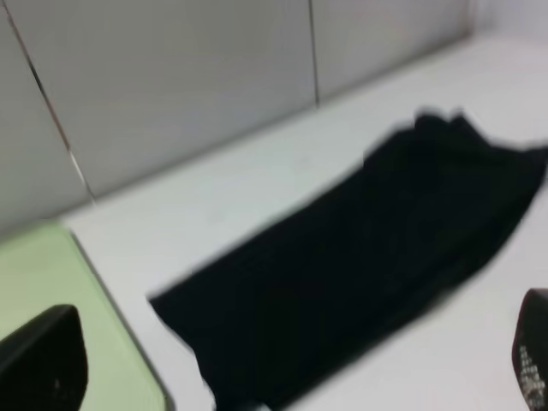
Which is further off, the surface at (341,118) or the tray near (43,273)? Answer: the surface at (341,118)
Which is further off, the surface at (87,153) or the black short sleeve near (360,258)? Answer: the surface at (87,153)
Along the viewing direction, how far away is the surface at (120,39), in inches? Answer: around 22.6 in
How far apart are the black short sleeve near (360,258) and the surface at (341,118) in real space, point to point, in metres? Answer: around 0.301 m
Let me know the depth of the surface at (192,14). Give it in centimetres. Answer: around 60.6 cm
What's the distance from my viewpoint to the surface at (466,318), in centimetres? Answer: around 41.2 cm
